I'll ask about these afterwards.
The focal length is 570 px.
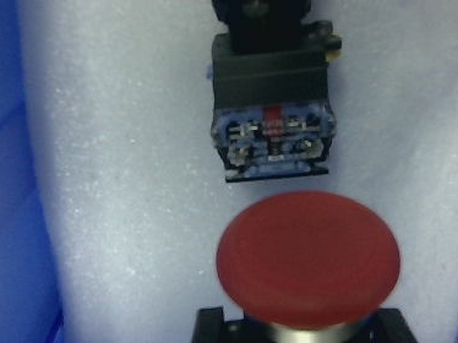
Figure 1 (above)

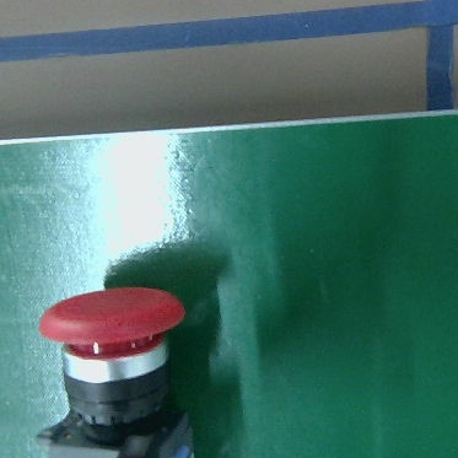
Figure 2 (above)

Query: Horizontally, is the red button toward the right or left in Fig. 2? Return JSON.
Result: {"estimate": "left"}
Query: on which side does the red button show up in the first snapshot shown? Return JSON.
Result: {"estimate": "right"}
